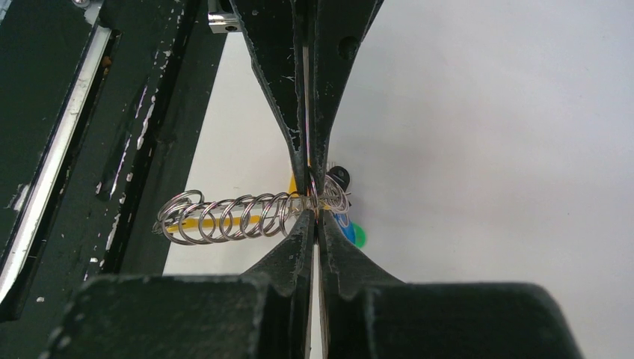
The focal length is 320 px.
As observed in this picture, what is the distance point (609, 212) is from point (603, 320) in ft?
0.420

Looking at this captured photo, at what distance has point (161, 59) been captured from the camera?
10.82 inches

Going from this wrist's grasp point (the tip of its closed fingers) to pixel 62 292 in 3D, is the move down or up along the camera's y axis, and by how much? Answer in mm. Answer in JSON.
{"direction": "down", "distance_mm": 62}

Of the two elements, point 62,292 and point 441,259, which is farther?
point 441,259

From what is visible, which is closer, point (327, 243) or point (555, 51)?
point (327, 243)

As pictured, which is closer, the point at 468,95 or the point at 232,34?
the point at 232,34

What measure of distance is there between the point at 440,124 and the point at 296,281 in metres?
0.316

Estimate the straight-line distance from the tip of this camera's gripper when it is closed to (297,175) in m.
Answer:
0.022

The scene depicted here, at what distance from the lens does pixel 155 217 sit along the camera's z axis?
25.6 centimetres

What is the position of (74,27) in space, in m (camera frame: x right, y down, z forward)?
(-0.199, -0.124, 0.258)

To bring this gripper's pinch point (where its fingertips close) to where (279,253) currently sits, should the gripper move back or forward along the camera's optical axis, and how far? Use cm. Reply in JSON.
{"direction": "back", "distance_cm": 5.7}

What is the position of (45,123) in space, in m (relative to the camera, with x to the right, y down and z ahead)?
(-0.207, -0.043, 0.239)

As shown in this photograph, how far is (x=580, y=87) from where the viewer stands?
1.369 ft

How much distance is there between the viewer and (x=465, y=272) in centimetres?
31.9

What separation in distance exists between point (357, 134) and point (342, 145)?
0.020 metres

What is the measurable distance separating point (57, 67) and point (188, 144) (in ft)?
0.366

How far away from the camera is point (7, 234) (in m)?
0.220

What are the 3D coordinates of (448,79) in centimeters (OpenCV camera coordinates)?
(14.5, -11.3, 36.0)

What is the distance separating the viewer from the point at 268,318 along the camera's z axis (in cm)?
3.3

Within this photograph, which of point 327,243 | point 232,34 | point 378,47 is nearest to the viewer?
point 327,243

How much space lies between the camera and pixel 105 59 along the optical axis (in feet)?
0.862

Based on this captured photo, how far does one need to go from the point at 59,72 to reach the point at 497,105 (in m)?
0.429

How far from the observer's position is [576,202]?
1.238 feet

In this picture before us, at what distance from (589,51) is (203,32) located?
49.9 cm

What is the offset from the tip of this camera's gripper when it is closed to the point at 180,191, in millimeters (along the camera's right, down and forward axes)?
(-113, -8, 116)

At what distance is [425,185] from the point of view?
325mm

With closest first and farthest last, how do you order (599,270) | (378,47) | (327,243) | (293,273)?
(293,273), (327,243), (378,47), (599,270)
